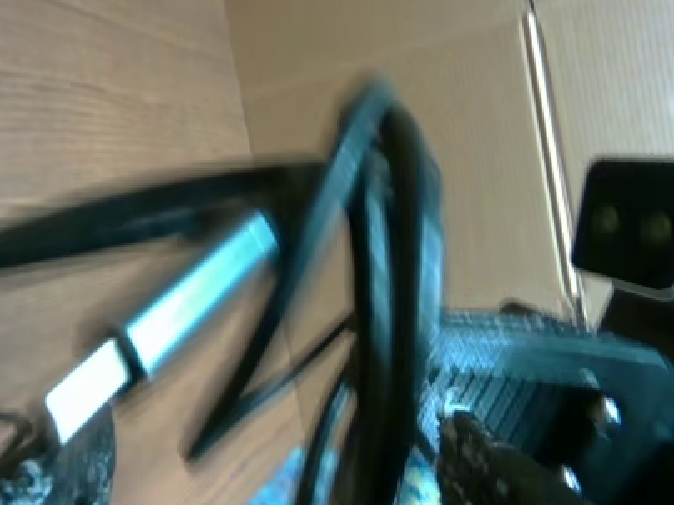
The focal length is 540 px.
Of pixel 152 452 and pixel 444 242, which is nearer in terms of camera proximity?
pixel 152 452

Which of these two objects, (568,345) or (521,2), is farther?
(521,2)

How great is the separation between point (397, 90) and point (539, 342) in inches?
27.72

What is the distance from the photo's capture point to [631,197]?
0.184 m

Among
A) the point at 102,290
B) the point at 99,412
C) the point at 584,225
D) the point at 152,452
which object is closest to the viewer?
the point at 99,412

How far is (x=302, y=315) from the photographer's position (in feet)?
2.944

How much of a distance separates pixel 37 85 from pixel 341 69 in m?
0.459

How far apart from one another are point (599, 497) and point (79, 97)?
559mm

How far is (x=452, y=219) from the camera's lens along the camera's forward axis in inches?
31.47

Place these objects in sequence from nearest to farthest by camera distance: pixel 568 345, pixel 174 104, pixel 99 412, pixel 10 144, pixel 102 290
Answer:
1. pixel 99 412
2. pixel 568 345
3. pixel 10 144
4. pixel 102 290
5. pixel 174 104

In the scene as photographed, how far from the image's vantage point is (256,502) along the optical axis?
80.8cm

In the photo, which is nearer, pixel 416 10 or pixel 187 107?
pixel 187 107

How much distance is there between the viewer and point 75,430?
0.251 feet

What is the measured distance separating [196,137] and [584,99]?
516mm

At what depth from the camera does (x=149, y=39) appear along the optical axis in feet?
2.169

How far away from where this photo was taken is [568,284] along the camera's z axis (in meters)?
0.766

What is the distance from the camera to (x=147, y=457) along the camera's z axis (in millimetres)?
561

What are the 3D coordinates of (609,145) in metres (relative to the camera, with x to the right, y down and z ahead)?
(0.348, -0.138, 0.727)

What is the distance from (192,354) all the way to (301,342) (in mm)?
271

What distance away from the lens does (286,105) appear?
0.858 meters

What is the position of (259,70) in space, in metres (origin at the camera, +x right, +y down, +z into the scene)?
(-0.127, -0.296, 0.866)

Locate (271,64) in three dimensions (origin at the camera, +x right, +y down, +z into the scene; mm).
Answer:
(-107, -303, 858)

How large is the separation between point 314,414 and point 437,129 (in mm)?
500
